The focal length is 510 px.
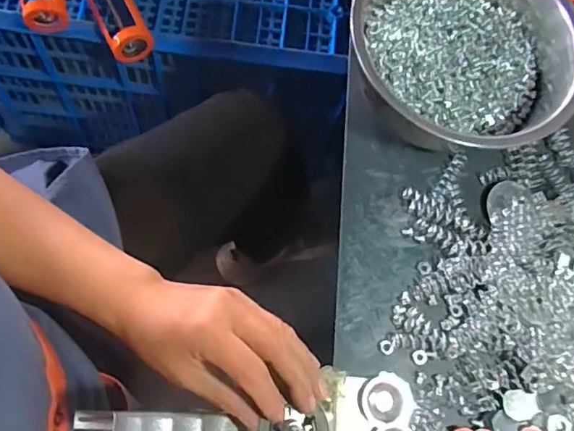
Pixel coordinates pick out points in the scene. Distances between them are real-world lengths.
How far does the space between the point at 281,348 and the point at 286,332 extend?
1.1 cm

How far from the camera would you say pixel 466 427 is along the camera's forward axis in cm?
38.8

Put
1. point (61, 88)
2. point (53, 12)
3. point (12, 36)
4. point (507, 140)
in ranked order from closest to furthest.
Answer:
point (507, 140) → point (53, 12) → point (12, 36) → point (61, 88)

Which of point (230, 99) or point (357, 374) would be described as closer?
point (357, 374)

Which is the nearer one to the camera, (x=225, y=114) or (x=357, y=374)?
(x=357, y=374)

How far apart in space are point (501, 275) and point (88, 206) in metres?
0.358

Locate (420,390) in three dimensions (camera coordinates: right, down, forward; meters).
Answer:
(0.098, 0.130, 0.395)

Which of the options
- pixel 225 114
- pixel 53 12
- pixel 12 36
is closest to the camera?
pixel 225 114

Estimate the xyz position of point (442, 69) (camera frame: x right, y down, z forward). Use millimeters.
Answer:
(135, -128, 463)

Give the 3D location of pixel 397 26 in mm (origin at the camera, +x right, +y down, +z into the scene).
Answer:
(95, -166, 460)

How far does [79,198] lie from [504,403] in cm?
39.1

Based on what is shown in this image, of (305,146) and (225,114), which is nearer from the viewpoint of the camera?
(225,114)

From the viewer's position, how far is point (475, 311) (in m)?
0.409

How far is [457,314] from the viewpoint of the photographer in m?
0.416

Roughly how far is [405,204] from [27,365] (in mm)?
306

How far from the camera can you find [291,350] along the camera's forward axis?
330 mm

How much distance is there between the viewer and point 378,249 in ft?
1.399

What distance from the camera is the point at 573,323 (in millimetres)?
396

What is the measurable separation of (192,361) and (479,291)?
0.228 metres

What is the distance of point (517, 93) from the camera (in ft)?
1.473

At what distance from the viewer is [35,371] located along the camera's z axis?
297 millimetres

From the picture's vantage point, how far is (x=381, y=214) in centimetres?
43.5

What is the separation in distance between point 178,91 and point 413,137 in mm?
430
